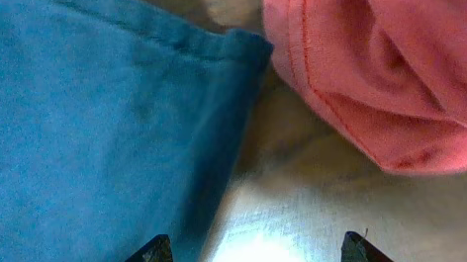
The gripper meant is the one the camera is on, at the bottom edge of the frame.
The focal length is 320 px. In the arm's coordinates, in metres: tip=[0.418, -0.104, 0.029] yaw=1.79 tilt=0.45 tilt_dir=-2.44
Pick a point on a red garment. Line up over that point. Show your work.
Red garment: pixel (416, 54)
Where the gripper would land: (274, 224)
Offset right in the image ≈ 0.046 m
Offset up in the image ≈ 0.060 m
Image right, in the arm's axes = (cos(yaw), sin(yaw)) = (cos(1.79), sin(1.79)) = (-0.217, 0.976)
Image up, in the arm's axes = (-sin(yaw), cos(yaw)) = (-0.976, -0.217)
Move = offset right × image right + offset up × image up = 0.046 × (-0.217, 0.976) + 0.060 × (-0.976, -0.217) = (-0.069, 0.032) m
Goal = tip + move = (0.418, -0.104) + (-0.069, 0.032) = (0.349, -0.072) m
Length of the move = √((-0.069)² + 0.032²) = 0.076 m
Lined up before moving (within 0.02 m)? 0.076 ≥ 0.02, so no
